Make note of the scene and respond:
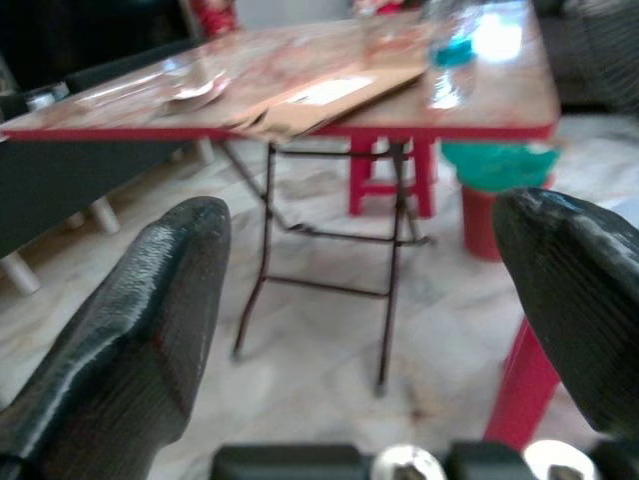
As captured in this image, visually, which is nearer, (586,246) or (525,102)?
(586,246)

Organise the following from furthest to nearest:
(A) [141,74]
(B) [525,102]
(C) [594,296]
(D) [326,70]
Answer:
(A) [141,74], (D) [326,70], (B) [525,102], (C) [594,296]

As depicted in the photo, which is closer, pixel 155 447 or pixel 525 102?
pixel 155 447

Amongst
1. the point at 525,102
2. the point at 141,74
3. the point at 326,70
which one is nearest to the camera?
the point at 525,102

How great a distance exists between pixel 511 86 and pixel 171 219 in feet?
1.594

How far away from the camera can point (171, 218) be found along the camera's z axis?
7.8 centimetres

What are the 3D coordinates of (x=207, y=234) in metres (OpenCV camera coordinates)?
(-0.021, 0.000, 0.078)

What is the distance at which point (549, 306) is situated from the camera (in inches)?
3.05

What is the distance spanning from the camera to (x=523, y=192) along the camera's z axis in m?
0.089

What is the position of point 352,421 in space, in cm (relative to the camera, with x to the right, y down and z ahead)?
(7.8, 40.8, 89.2)

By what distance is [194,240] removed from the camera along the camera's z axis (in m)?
0.072

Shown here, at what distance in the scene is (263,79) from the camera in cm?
62.5

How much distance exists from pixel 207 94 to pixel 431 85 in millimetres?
317

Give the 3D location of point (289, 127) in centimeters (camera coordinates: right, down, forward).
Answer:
(-3.0, -11.5, 42.4)

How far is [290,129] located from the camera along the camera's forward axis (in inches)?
16.65

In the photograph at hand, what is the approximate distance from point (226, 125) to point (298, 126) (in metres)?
0.126

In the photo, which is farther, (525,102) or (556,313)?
(525,102)

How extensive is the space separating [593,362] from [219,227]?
0.073 m

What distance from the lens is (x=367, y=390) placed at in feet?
3.116

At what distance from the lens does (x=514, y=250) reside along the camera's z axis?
89 millimetres

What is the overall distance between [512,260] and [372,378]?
3.120ft

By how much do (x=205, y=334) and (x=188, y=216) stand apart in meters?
0.023

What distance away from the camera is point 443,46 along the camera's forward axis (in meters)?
0.425
